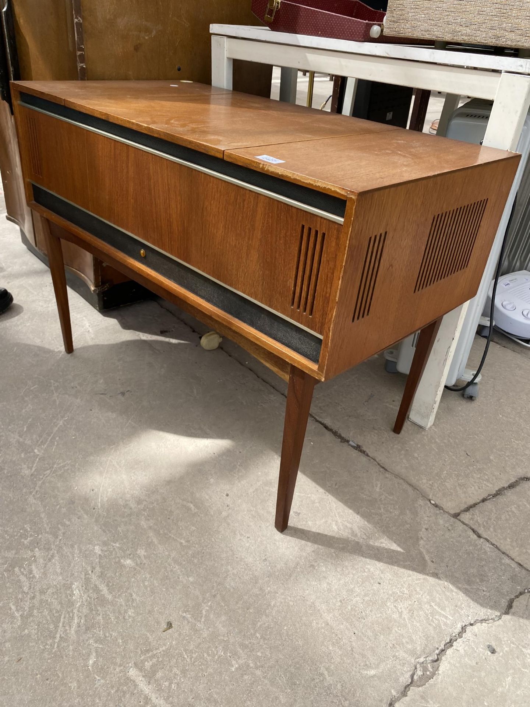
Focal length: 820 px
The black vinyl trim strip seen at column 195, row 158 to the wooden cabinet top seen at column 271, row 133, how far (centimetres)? My estimate is 20.9 cm.
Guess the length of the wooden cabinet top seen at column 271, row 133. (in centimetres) Probably 106.2 cm.
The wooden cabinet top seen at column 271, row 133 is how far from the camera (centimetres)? Around 172.1 cm.
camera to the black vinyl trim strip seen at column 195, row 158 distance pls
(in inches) The camera is 63.0 in from the black vinyl trim strip seen at column 195, row 158.
